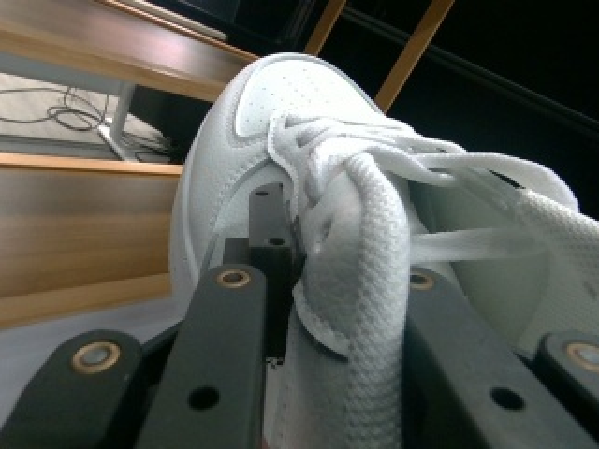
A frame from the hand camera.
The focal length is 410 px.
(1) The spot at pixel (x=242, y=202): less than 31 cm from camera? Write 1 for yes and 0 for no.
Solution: 1
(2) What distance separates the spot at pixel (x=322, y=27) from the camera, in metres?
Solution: 0.546 m
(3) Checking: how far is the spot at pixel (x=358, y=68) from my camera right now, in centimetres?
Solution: 146.0 cm
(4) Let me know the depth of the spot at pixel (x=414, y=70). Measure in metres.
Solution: 1.323 m
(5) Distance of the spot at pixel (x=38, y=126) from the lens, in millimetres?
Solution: 1833 mm
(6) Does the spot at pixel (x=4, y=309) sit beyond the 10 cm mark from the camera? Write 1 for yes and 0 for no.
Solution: 1
